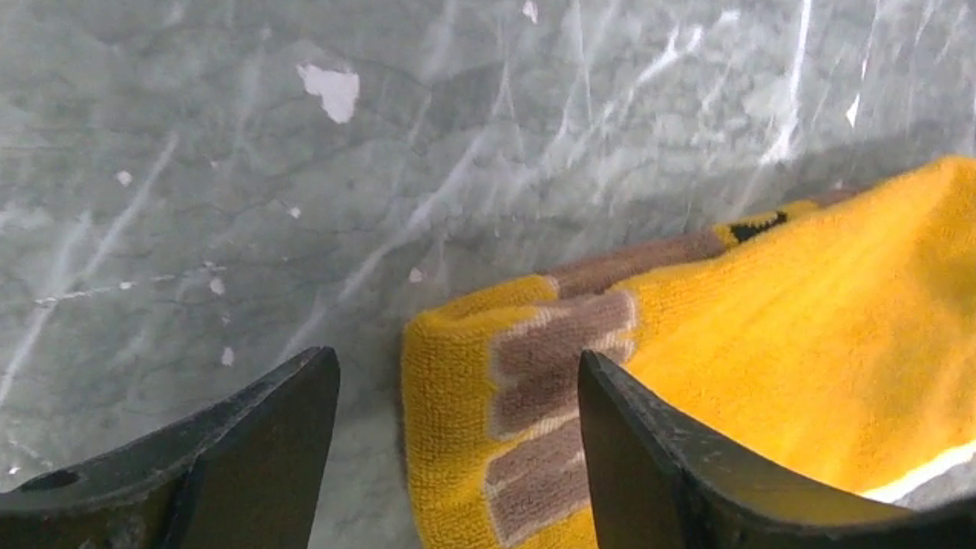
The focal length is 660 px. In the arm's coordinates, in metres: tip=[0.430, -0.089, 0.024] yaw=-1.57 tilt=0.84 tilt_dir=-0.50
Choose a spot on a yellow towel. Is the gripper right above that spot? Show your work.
Yellow towel: pixel (815, 335)
Going straight down, the gripper lands at: (455, 362)
Gap right in the picture: about 0.125 m
Gap up in the picture: about -0.007 m, after correcting for the viewing angle (in raw pixels, the point is above the landing spot)
Picture right, in the arm's axes = (cos(yaw), sin(yaw)) = (cos(-1.57), sin(-1.57)) = (0.001, -1.000)
Picture up, in the arm's axes = (-sin(yaw), cos(yaw)) = (1.000, 0.001)
Move = gap right * picture right + gap up * picture up = 0.125 * (0.001, -1.000) + (-0.007) * (1.000, 0.001) = (-0.007, -0.125) m
Target = tip + move = (0.430, -0.089) + (-0.007, -0.125) = (0.423, -0.214) m
Distance to move = sqrt((-0.007)^2 + (-0.125)^2) = 0.125 m
Lined up (within 0.02 m)? 0.125 >= 0.02, so no
